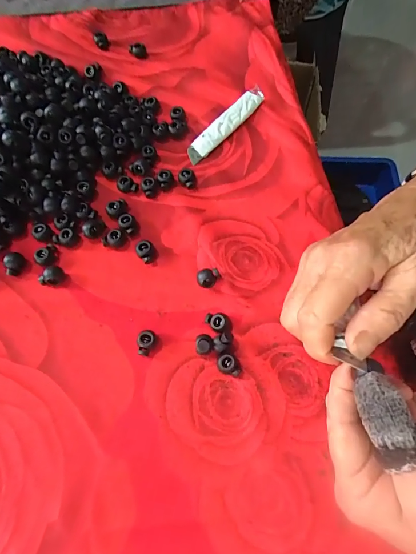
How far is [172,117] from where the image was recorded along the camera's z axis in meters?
0.337

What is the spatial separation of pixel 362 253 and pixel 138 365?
0.571 feet

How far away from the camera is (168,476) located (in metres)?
0.225

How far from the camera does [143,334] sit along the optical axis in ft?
0.832

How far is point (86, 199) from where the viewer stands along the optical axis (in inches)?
11.94

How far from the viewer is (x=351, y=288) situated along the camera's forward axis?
0.181 metres

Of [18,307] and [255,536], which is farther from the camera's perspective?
[18,307]

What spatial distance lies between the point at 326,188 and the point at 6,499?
0.343m

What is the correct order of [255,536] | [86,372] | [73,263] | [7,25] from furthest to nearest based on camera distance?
[7,25] → [73,263] → [86,372] → [255,536]

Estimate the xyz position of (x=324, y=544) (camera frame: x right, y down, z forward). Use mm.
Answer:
(72, 165, 208)

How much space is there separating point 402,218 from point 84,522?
10.59 inches

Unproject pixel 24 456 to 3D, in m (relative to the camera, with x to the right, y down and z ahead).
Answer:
(-0.124, 0.121, 0.227)

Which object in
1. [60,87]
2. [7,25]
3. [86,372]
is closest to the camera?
[86,372]

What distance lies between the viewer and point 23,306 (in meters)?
0.268

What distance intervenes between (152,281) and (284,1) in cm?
68.8

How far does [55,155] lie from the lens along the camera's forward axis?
288 millimetres

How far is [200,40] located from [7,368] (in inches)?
16.05

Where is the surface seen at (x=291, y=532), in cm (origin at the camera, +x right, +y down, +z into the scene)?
(5.2, 16.0, 21.1)

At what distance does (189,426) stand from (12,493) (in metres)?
0.120

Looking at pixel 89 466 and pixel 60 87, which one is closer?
pixel 89 466

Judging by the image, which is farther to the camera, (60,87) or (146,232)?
(60,87)

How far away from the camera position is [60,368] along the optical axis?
0.826 ft

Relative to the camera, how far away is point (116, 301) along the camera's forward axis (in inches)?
10.76
